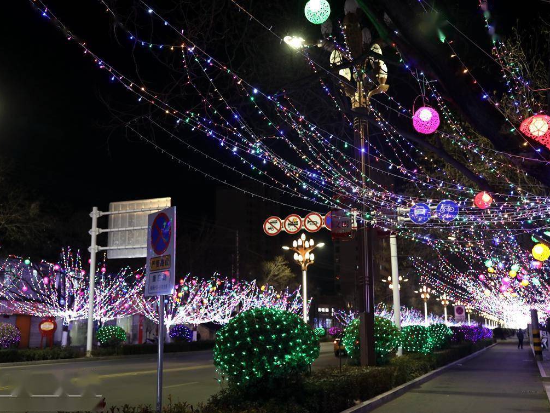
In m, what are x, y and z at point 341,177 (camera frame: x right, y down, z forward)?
(1.67, -0.73, 13.65)

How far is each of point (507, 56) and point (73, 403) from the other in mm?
11846

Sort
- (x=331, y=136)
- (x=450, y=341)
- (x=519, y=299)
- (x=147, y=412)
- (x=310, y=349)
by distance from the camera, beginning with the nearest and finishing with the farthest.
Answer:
(x=147, y=412) < (x=310, y=349) < (x=331, y=136) < (x=450, y=341) < (x=519, y=299)

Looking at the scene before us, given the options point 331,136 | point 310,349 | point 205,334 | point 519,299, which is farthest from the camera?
point 205,334

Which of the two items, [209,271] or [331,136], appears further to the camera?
[209,271]

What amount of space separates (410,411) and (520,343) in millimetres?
34993

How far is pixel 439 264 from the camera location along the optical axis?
39.4 metres

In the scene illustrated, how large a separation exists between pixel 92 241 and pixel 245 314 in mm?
18819

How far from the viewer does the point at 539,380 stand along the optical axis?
57.1 feet

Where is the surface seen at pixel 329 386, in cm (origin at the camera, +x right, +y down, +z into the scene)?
(95, 316, 961)

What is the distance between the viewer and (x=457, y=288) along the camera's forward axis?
192 ft

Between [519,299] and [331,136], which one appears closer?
[331,136]

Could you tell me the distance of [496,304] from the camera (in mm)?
60524

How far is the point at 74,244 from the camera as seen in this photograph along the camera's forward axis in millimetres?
36016

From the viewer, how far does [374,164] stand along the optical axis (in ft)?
58.5

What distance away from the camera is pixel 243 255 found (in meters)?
53.2

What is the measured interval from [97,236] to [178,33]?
31235 mm

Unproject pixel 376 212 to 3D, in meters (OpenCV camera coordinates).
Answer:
(2.95, 0.18, 15.83)

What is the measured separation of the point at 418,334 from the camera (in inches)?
817

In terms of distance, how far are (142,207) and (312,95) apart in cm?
1092

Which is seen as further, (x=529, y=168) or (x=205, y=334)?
(x=205, y=334)

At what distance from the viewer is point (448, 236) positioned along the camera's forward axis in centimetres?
2279

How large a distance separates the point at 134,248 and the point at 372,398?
12701 millimetres
